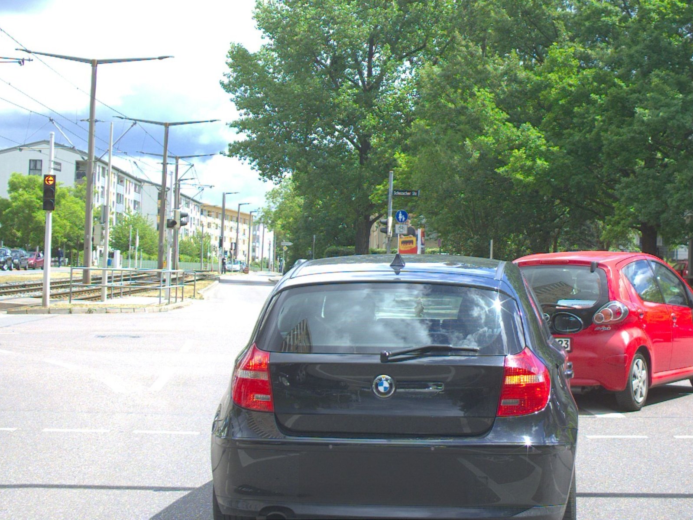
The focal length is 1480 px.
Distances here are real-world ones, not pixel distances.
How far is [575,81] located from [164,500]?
3881cm

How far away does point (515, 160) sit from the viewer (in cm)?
4752

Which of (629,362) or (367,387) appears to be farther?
(629,362)

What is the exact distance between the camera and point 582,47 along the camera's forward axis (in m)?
47.1

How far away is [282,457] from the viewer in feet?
21.1

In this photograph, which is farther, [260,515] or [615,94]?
[615,94]

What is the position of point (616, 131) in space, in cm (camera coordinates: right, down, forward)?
(769, -362, 4224)

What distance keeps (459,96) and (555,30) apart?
4678mm

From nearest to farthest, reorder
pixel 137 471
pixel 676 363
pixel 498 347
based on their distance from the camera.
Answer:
pixel 498 347 → pixel 137 471 → pixel 676 363

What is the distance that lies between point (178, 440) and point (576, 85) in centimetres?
3587

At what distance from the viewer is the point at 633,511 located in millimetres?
8430

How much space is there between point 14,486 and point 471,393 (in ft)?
12.6

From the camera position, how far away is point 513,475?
639 cm

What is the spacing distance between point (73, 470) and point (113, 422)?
261 centimetres

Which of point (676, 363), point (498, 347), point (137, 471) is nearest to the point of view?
point (498, 347)

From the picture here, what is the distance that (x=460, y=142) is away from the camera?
50.8 meters

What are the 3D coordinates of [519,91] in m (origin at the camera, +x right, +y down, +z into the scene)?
(5.50, -5.32, 47.15)

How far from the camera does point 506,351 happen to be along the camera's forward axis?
21.4 feet

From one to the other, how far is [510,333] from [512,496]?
5.38ft

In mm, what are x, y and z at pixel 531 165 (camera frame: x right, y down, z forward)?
(5467, -2786, 43870)

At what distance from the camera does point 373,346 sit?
6.86m

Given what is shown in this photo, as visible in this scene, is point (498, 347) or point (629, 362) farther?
point (629, 362)

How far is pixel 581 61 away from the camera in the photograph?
151ft
